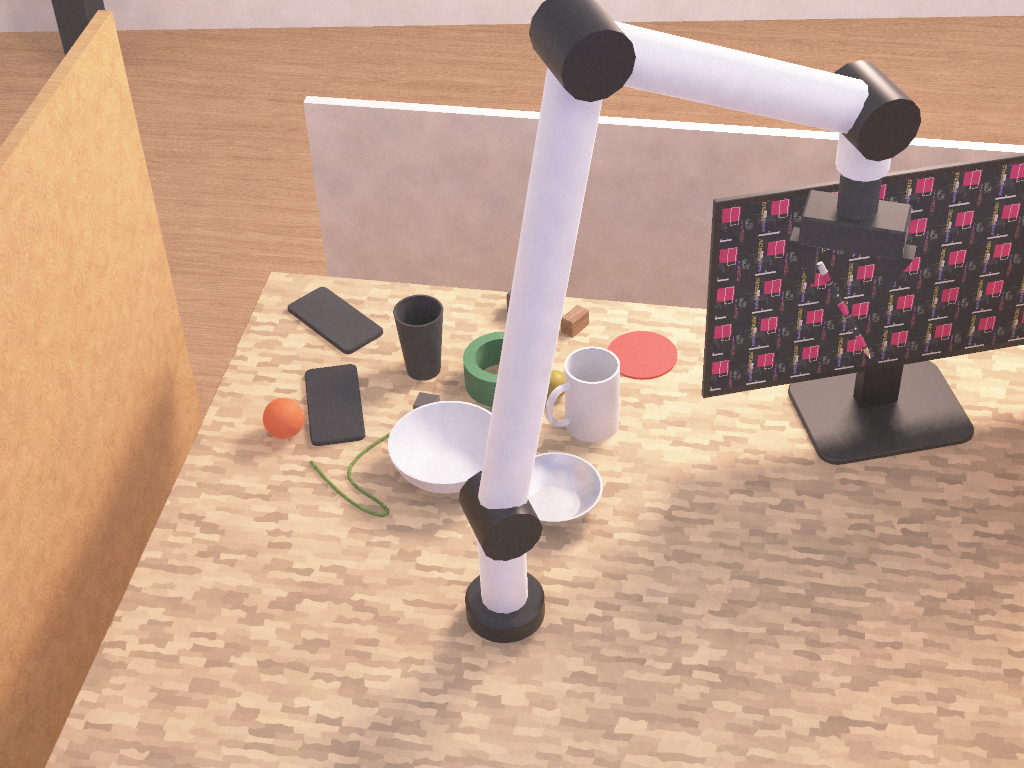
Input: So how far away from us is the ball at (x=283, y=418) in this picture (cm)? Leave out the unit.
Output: 221
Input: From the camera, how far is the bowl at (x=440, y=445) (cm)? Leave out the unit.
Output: 222
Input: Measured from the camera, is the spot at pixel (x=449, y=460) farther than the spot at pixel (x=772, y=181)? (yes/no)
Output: no
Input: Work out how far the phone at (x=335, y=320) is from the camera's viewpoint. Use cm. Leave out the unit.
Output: 242
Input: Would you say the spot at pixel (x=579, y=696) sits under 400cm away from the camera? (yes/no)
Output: yes
